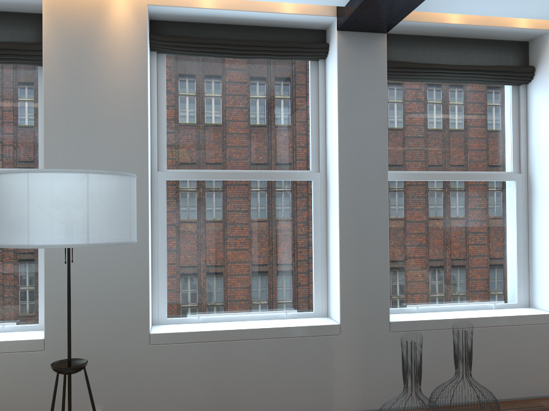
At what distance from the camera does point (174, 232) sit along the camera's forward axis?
4.15 meters

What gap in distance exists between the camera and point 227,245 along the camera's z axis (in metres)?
4.22

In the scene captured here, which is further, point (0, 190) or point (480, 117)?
point (480, 117)

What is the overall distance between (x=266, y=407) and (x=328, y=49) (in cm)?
278

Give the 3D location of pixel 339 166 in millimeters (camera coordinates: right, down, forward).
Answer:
(492, -293, 4054)

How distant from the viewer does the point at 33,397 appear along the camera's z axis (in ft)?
11.9

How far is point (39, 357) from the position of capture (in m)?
3.64

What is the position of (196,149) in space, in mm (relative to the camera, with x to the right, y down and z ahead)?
(-612, -443, 4230)

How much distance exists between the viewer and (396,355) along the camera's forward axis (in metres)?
4.11

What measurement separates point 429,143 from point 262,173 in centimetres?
148

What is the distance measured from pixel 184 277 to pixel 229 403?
3.26ft

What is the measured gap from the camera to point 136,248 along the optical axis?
3.77 metres

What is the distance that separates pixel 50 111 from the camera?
3.69 meters

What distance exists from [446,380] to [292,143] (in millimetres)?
2225

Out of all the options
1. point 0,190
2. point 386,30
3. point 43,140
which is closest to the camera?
point 0,190

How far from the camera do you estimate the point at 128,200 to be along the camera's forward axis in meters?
2.76

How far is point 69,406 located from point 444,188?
330 cm

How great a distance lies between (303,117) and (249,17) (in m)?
0.88

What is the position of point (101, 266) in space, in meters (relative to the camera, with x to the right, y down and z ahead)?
(-1.20, 0.42, 3.73)

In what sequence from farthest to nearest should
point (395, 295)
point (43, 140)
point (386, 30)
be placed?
point (395, 295) → point (386, 30) → point (43, 140)

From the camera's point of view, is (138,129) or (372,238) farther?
(372,238)

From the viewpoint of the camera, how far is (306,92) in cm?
440
